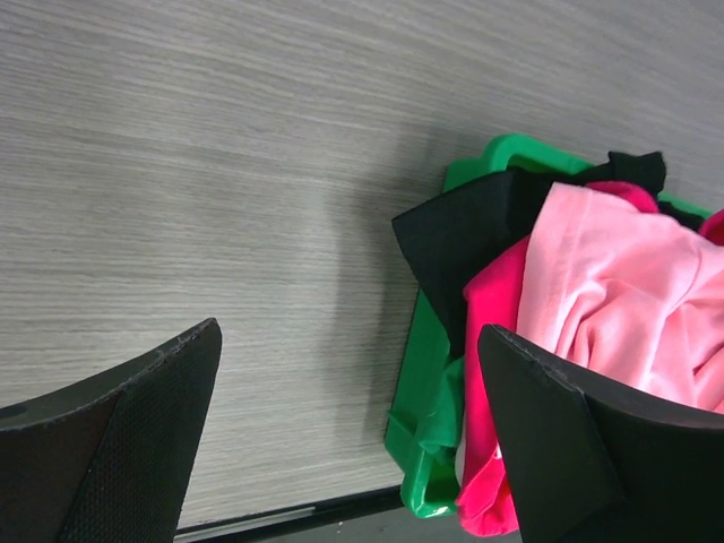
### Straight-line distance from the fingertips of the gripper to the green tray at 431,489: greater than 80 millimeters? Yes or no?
Yes.

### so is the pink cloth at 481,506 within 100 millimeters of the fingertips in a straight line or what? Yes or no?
No.

